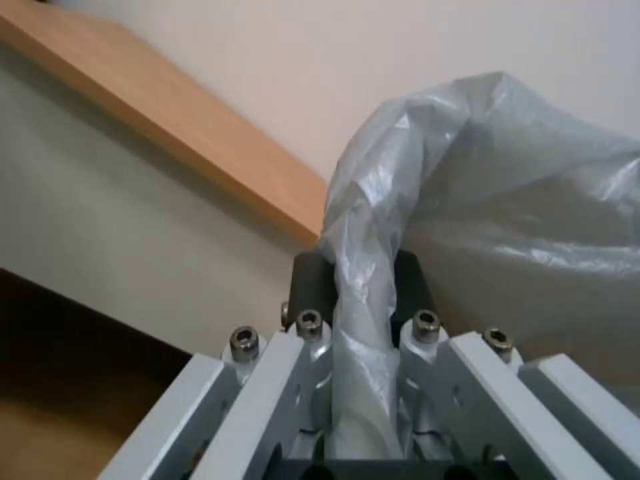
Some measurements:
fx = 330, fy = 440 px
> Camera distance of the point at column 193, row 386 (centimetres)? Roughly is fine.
8 centimetres
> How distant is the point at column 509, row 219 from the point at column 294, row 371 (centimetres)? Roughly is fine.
10 centimetres
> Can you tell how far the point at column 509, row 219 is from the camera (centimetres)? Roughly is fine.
13 centimetres
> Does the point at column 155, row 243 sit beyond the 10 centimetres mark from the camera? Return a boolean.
True
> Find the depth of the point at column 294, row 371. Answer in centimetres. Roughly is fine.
8 centimetres
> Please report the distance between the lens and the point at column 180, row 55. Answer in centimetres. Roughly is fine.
55 centimetres
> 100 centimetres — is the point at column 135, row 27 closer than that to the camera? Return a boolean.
True
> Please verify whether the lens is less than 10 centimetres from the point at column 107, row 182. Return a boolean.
False
